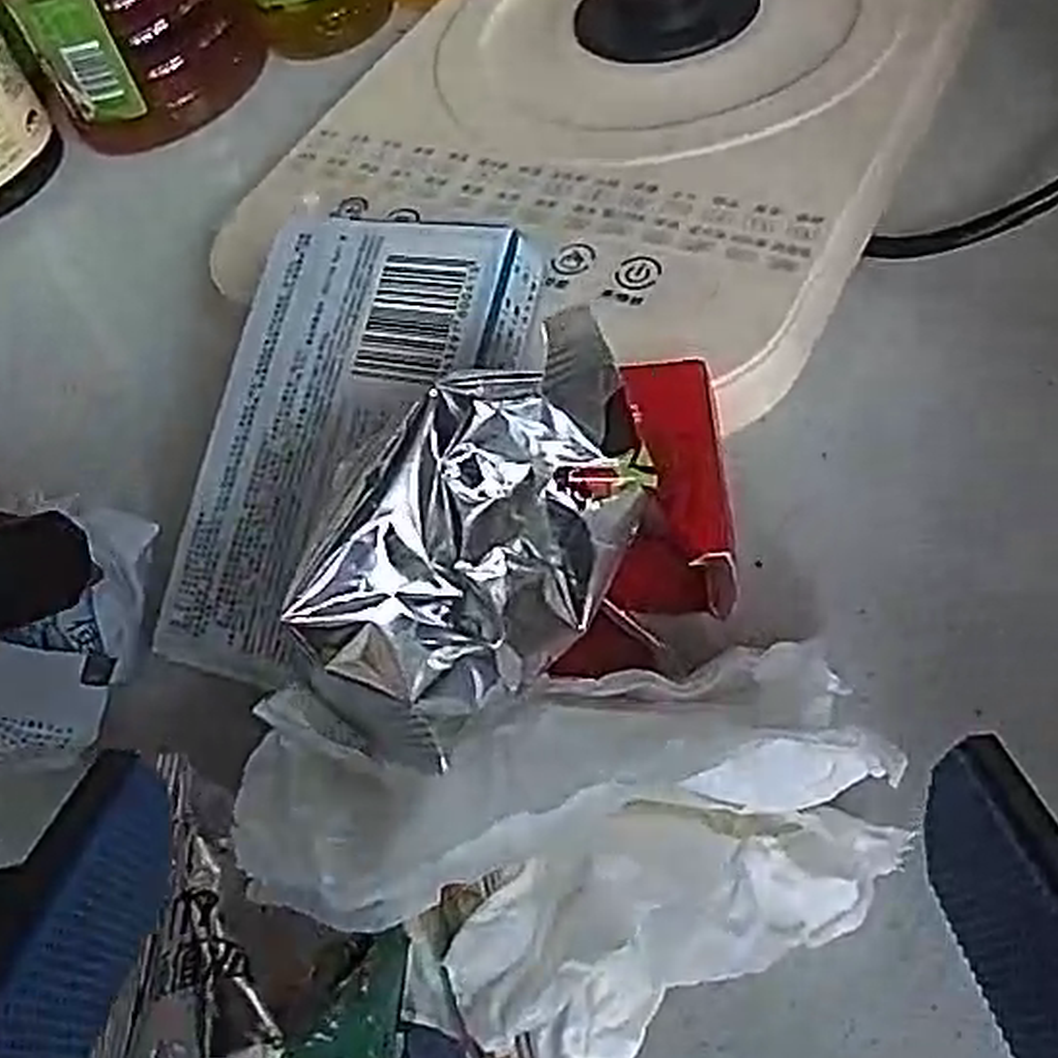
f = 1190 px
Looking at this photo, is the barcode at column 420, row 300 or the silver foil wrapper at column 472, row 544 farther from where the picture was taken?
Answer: the barcode
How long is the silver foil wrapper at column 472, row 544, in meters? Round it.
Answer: approx. 0.07 m
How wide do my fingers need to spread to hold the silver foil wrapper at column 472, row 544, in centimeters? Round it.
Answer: approx. 4 cm
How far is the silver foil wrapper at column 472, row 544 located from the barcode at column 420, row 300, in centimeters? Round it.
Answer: approx. 8 cm
